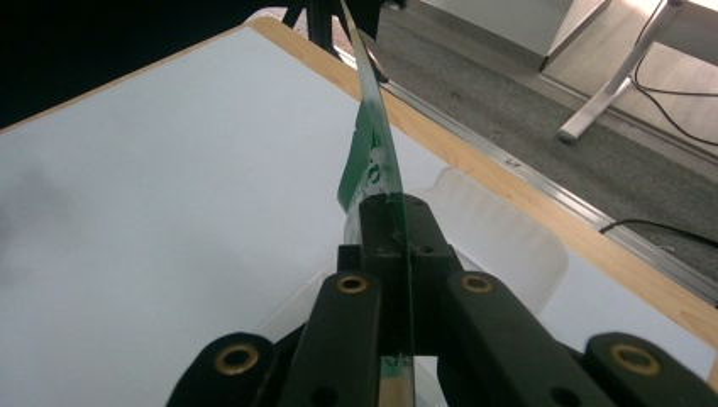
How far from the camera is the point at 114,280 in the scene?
1.150 feet

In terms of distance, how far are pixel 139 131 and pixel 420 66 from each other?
134.2 centimetres

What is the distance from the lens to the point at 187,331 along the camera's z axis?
0.327 meters

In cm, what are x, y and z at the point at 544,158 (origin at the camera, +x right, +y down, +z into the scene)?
(67.1, -16.4, 131.2)

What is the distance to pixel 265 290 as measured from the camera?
35.0 cm

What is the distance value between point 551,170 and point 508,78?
48.9cm

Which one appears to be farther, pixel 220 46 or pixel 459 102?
pixel 459 102

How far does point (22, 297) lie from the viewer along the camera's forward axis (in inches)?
13.37

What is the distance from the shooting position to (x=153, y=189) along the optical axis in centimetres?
41.0

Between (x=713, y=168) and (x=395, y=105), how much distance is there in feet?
4.838

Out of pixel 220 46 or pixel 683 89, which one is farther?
pixel 683 89

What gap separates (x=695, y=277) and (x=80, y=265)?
1.479 m

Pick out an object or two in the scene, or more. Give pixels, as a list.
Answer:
- packet [373, 144]
- clear container [498, 236]

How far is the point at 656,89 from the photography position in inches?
61.10

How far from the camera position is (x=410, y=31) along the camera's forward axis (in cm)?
171.9

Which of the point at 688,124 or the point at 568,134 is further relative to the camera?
the point at 688,124

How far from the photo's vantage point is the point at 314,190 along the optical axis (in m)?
0.417

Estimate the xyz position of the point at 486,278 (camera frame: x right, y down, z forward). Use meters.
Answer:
(0.026, 0.015, 0.074)
